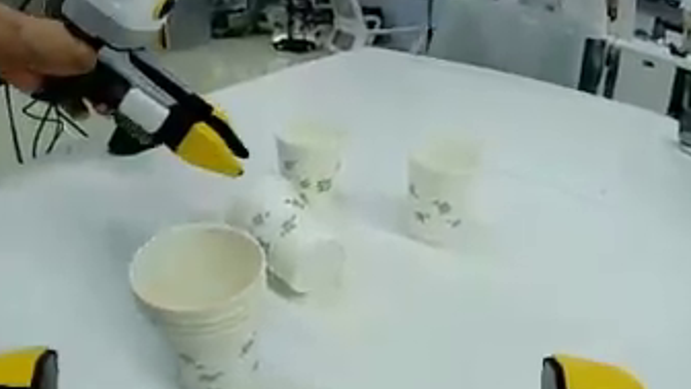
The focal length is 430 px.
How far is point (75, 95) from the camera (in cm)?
30.9
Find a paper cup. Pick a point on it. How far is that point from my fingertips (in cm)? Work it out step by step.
Where the fingertips would meet: pixel (332, 324), depth ≈ 12.8 cm
Paper cup: pixel (305, 254), depth ≈ 32.2 cm
Forward = object depth - fingertip depth = 32.2 - 12.8 = 19.4 cm
Right of the fingertips ≈ -0.4 cm
Down from the fingertips ≈ 2.5 cm
Total distance = √(forward² + right² + down²) = √(19.4² + (-0.4)² + 2.5²) = 19.6 cm
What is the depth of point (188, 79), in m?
3.796
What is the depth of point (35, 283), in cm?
33.5
